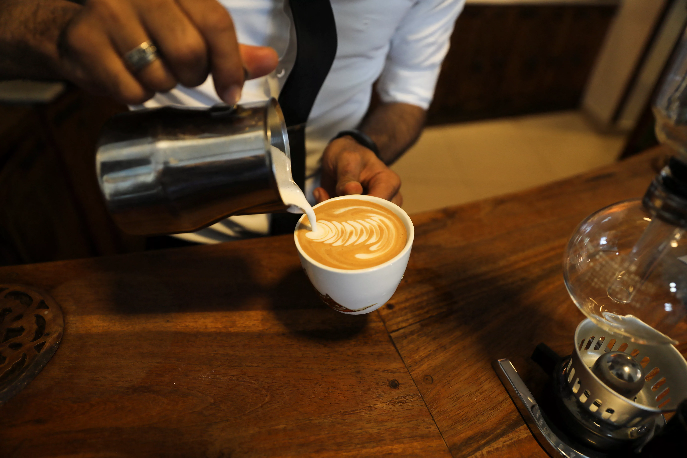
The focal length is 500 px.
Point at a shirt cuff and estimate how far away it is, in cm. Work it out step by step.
Position in the image: (408, 86)
Endpoints: (377, 86), (435, 85)
Span in pixels = sqrt((435 - 377)**2 + (86 - 85)**2) = 58 px
Actual span ~ 8.1 cm
Distance = focal length * actual span / span in pixels = 500 * 8.1 / 58 = 69.8 cm
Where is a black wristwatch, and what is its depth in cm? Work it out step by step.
Position in the image: (361, 140)
Endpoints: (341, 131), (378, 148)
Span in pixels = sqrt((378 - 341)**2 + (148 - 131)**2) = 41 px
Actual span ~ 4.5 cm
Distance = focal length * actual span / span in pixels = 500 * 4.5 / 41 = 54.9 cm
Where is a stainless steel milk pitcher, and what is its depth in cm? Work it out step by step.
Position in the image: (190, 165)
Endpoints: (98, 180), (288, 147)
Span in pixels = sqrt((288 - 98)**2 + (180 - 147)**2) = 193 px
Actual span ~ 12.4 cm
Distance = focal length * actual span / span in pixels = 500 * 12.4 / 193 = 32.1 cm
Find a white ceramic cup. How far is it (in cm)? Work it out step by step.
Position in the image: (359, 279)
Endpoints: (325, 303), (411, 222)
Span in pixels = sqrt((411 - 325)**2 + (303 - 222)**2) = 118 px
Actual span ~ 8.6 cm
Distance = focal length * actual span / span in pixels = 500 * 8.6 / 118 = 36.4 cm
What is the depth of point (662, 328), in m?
0.321
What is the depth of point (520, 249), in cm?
48.7
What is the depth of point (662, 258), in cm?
31.8
